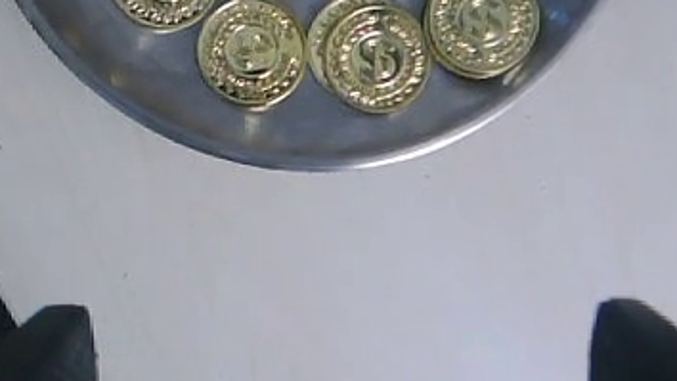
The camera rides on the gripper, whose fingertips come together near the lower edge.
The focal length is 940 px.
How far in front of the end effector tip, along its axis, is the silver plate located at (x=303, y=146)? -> The silver plate located at (x=303, y=146) is 17.2 centimeters ahead.
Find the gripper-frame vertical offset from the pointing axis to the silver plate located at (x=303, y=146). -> The TCP, moving up or down in gripper coordinates to center on the silver plate located at (x=303, y=146), needs to go 4.0 centimeters down.
